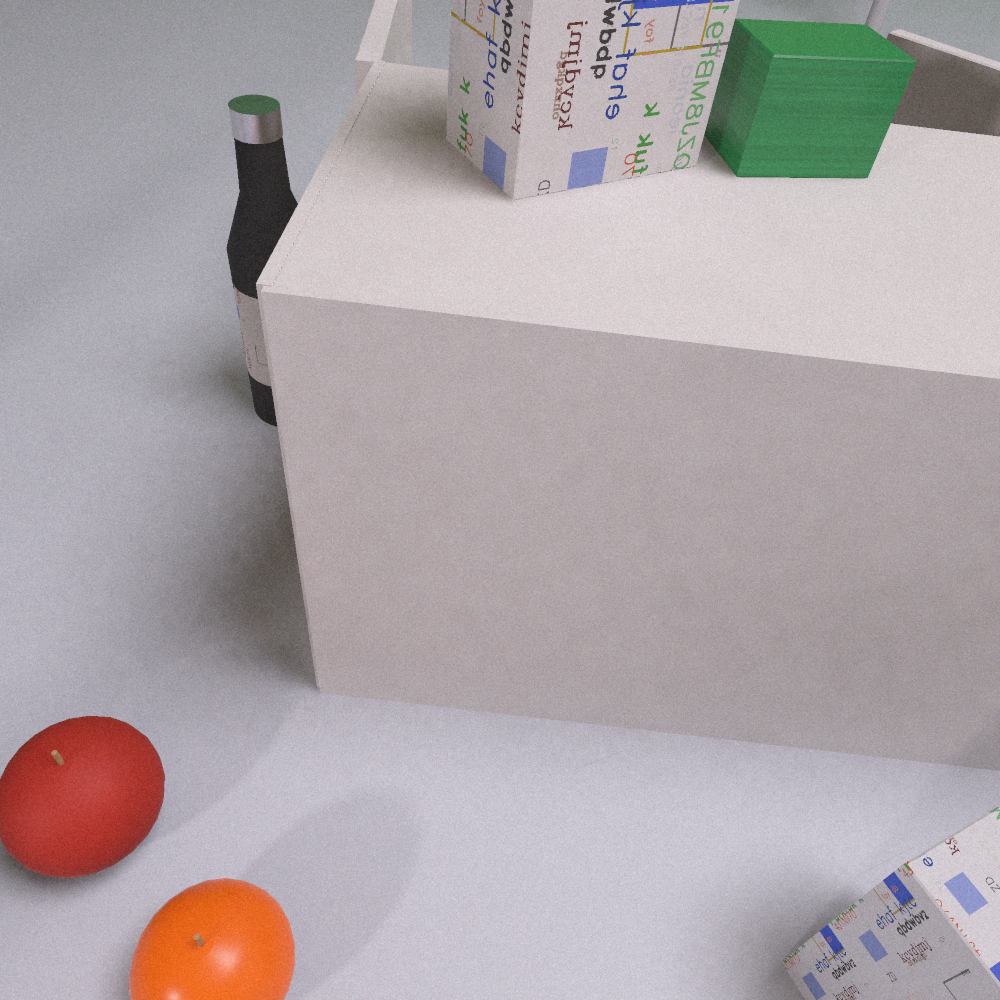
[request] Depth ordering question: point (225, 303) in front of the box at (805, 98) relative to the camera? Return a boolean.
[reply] false
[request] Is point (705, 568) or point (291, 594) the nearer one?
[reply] point (705, 568)
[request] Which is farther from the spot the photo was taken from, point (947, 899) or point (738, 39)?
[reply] point (738, 39)
